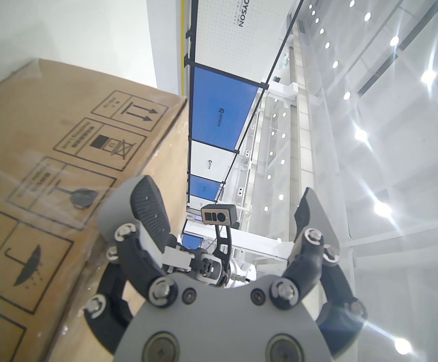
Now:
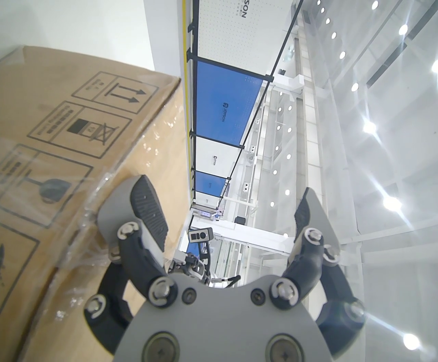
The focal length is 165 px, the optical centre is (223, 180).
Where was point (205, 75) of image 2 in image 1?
[202, 81]
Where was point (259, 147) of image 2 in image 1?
[253, 152]
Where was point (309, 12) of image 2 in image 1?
[304, 22]
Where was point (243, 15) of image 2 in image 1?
[240, 24]
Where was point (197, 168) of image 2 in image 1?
[192, 172]
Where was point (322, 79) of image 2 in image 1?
[315, 87]
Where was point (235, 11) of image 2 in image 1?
[232, 20]
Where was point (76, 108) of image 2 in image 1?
[96, 125]
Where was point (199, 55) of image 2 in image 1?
[196, 61]
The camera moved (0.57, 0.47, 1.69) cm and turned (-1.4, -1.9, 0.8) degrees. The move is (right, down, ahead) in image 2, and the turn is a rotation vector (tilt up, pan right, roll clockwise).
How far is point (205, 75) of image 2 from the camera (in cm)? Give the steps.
Same point in image 1: (202, 81)
Lens distortion: small
With the camera's turn undone = (202, 81) rotated by (1.4, 1.9, -0.8) degrees = (206, 76)
Shift in x = 206 - 205 = 1 px, too small to triangulate
Depth ≈ 228.3 cm
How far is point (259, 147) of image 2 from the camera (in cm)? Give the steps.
Same point in image 1: (253, 152)
Lens distortion: small
With the camera's turn undone = (253, 152) rotated by (1.4, 1.9, -0.8) degrees = (258, 147)
Shift in x = 258 - 259 = -1 px, too small to triangulate
Depth ≈ 750.8 cm
